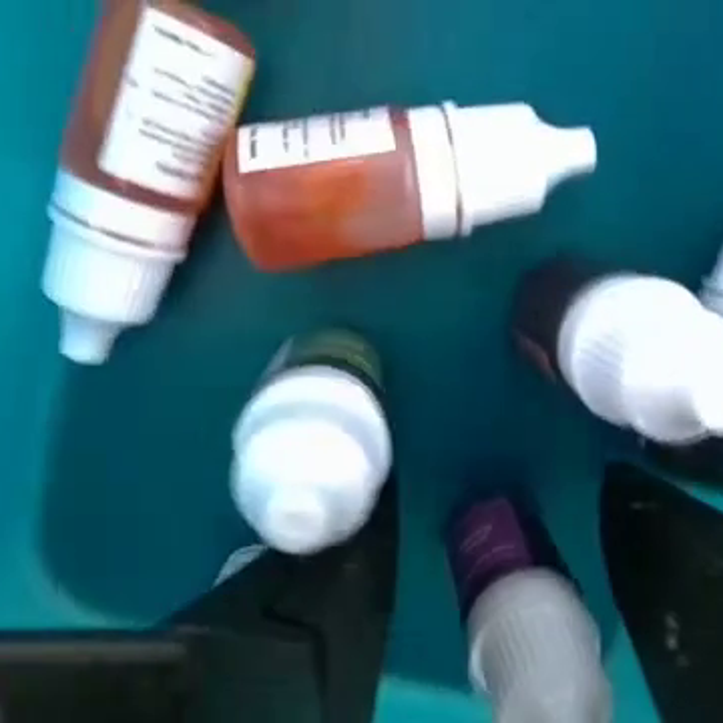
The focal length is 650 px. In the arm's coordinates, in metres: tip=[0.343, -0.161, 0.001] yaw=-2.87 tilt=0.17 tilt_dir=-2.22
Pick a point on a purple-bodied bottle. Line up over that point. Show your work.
Purple-bodied bottle: at (513, 591)
Where the gripper would land: (493, 481)
Gap right in the picture ≈ -0.004 m
Gap up in the picture ≈ -0.003 m
Picture right, in the arm's axes = (cos(yaw), sin(yaw)) = (cos(-2.87), sin(-2.87)) = (-0.963, -0.268)
Picture up, in the arm's axes = (-sin(yaw), cos(yaw)) = (0.268, -0.963)
Move = gap right * picture right + gap up * picture up = -0.004 * (-0.963, -0.268) + (-0.003) * (0.268, -0.963) = (0.003, 0.004) m
Goal = tip + move = (0.343, -0.161) + (0.003, 0.004) = (0.346, -0.157) m
Distance to move = sqrt(0.003^2 + 0.004^2) = 0.005 m
Lined up before moving (within 0.02 m)? 0.005 < 0.02, so yes
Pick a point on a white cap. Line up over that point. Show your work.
White cap: at (312, 446)
Where the gripper would land: (493, 481)
Gap right in the picture ≈ -0.027 m
Gap up in the picture ≈ 0.021 m
Picture right, in the arm's axes = (cos(yaw), sin(yaw)) = (cos(-2.87), sin(-2.87)) = (-0.963, -0.268)
Picture up, in the arm's axes = (-sin(yaw), cos(yaw)) = (0.268, -0.963)
Move = gap right * picture right + gap up * picture up = -0.027 * (-0.963, -0.268) + 0.021 * (0.268, -0.963) = (0.032, -0.013) m
Goal = tip + move = (0.343, -0.161) + (0.032, -0.013) = (0.375, -0.174) m
Distance to move = sqrt(0.032^2 + (-0.013)^2) = 0.035 m
Lined up before moving (within 0.02 m)? 0.035 >= 0.02, so no
